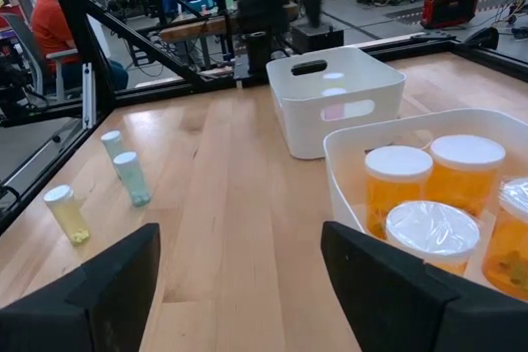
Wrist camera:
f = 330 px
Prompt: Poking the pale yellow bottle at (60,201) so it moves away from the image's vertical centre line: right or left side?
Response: Right.

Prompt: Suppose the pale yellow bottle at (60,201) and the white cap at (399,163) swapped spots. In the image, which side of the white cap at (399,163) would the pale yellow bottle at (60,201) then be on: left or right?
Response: Right.

